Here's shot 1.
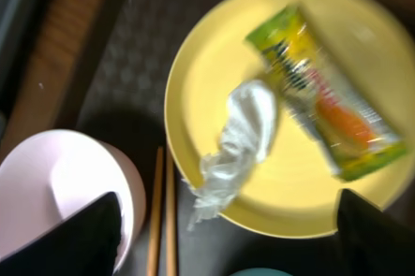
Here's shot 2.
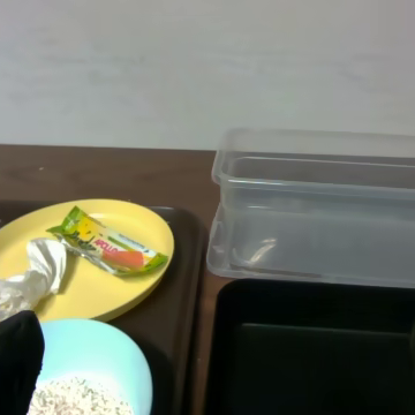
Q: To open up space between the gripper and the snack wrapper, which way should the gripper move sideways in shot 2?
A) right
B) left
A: A)
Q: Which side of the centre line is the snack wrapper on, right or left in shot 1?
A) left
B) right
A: B)
